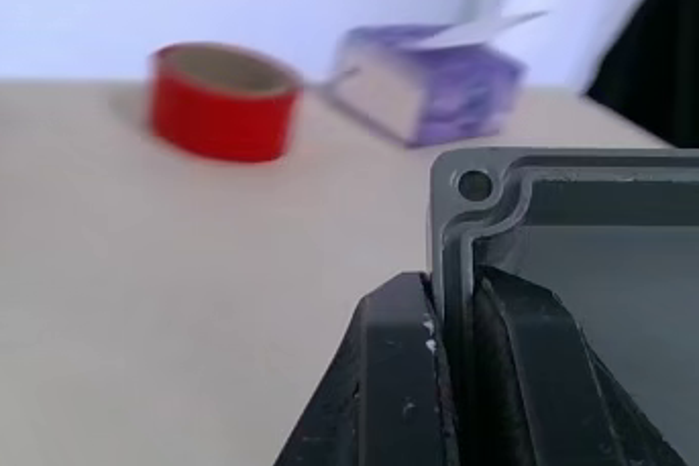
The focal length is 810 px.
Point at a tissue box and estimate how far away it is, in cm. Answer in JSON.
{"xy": [431, 86], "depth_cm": 59.2}
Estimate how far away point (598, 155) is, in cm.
10.1
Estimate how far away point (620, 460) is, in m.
0.062
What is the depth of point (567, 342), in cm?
7.2
